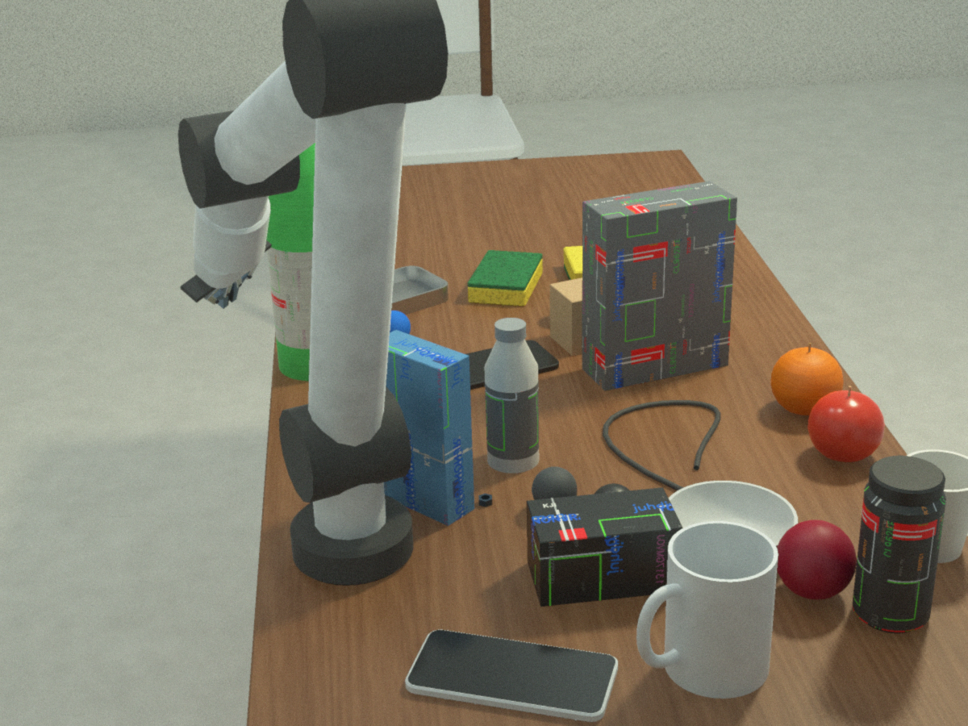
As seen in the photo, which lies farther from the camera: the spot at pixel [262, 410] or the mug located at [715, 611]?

the spot at pixel [262, 410]

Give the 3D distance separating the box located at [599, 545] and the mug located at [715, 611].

151 millimetres

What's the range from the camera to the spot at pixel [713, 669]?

1081 millimetres

